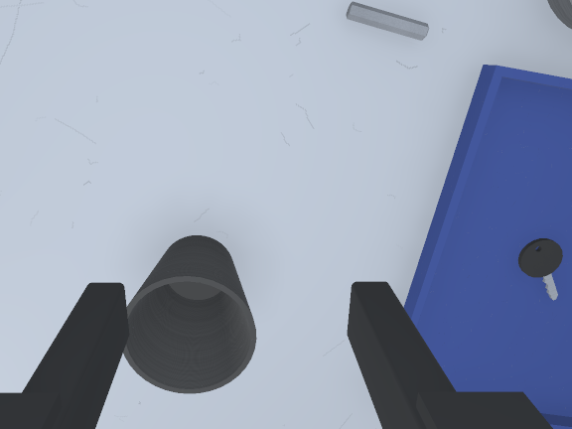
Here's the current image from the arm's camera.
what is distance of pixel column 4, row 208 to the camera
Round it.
11 inches

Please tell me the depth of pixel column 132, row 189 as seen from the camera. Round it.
11 inches

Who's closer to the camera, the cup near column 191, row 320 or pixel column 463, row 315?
the cup near column 191, row 320

